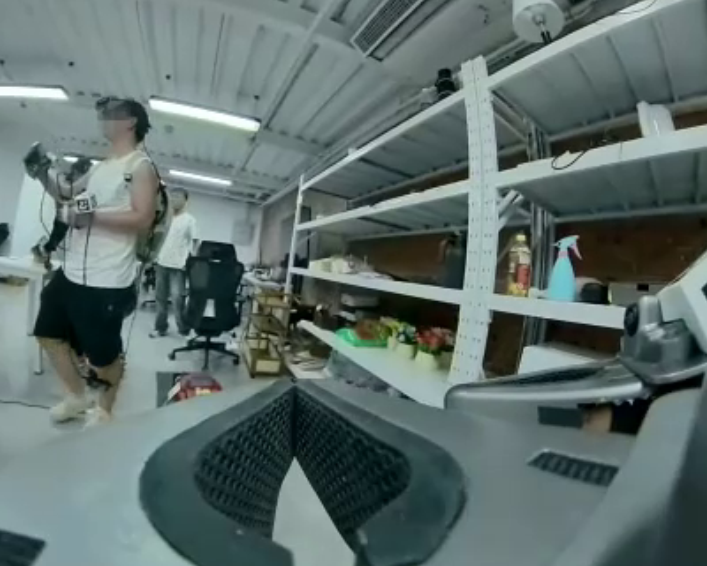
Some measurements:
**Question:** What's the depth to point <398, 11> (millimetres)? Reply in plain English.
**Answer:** The camera is separated from point <398, 11> by 1144 millimetres.

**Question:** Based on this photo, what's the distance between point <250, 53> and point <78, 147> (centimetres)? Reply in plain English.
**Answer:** The real-world distance between point <250, 53> and point <78, 147> is approximately 413.3 centimetres.

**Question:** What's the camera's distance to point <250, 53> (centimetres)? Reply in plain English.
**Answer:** Looking through the camera, point <250, 53> is about 171.7 centimetres away.

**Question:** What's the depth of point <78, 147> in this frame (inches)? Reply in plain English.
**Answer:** Seen from the camera, point <78, 147> lies at a depth of 110.1 inches.

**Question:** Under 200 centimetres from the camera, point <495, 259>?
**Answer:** Yes.

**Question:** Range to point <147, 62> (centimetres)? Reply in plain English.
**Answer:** Point <147, 62> sits 155.0 centimetres from the camera.

